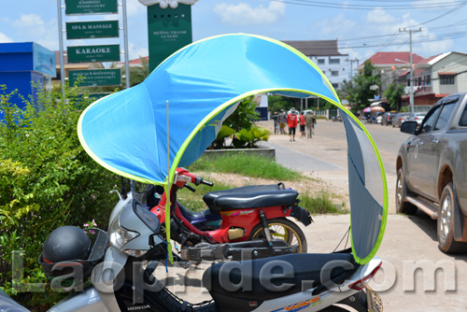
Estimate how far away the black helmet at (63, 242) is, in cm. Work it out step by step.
Endpoints: (43, 244), (90, 244)
Real size: about 29.7 cm
Apparent size = 90 - 43 = 47 px
Focal length: about 520 px
Distance from the camera = focal length * real size / apparent size = 520 * 29.7 / 47 = 328.6 cm
